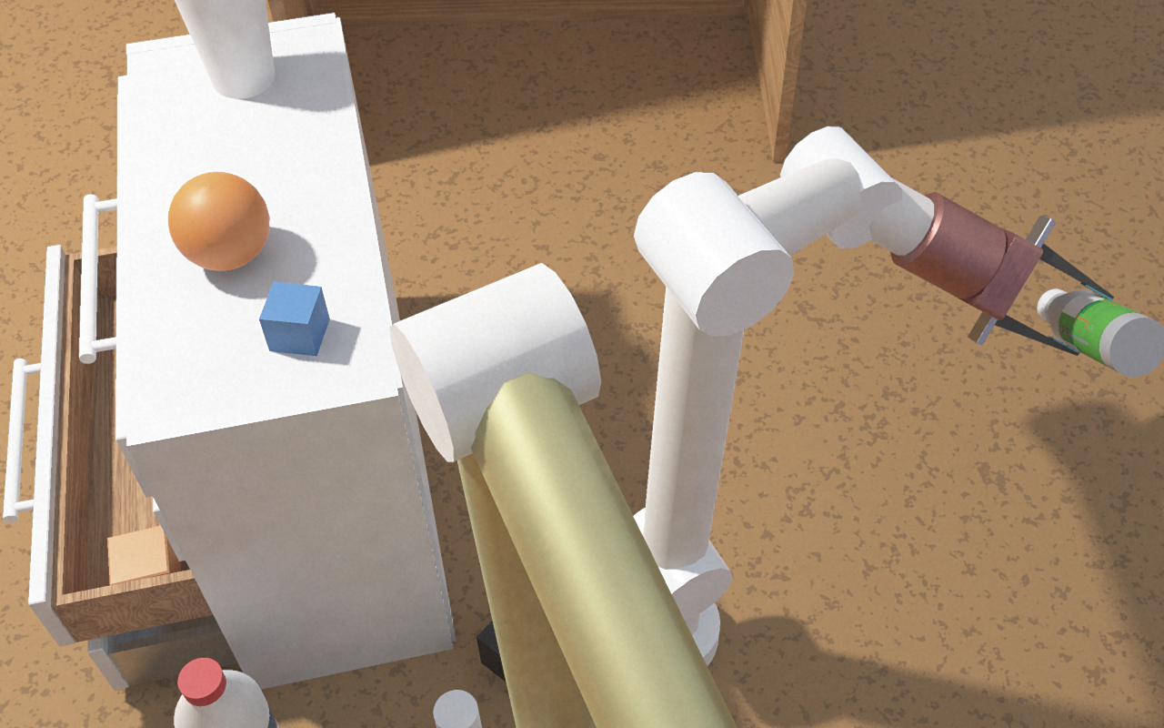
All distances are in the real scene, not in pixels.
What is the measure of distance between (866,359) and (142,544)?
2.290 ft

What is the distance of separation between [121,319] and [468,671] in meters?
0.413

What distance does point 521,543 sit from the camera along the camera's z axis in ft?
1.836

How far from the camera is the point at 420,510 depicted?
3.048 feet

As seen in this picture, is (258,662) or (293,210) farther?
(258,662)

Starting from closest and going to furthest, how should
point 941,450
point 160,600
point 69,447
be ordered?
point 160,600
point 69,447
point 941,450

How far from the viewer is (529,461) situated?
0.559 m

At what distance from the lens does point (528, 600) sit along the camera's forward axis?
0.698m

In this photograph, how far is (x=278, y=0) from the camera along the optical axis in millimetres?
1285

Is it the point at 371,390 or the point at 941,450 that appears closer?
the point at 371,390

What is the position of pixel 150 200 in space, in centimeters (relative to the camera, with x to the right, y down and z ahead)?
(-31.3, -11.8, 94.0)

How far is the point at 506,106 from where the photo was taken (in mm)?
1537

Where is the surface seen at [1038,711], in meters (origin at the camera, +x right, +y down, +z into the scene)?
(0.371, 0.282, 1.054)

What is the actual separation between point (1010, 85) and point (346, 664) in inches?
40.31

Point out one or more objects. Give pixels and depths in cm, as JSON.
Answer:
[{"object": "bottle", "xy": [1104, 330], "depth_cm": 101.2}, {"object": "cube", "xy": [295, 318], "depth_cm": 82.3}]

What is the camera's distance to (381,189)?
1.452 meters

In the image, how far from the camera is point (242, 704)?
91.7cm

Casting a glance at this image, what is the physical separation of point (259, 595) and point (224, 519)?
108 mm
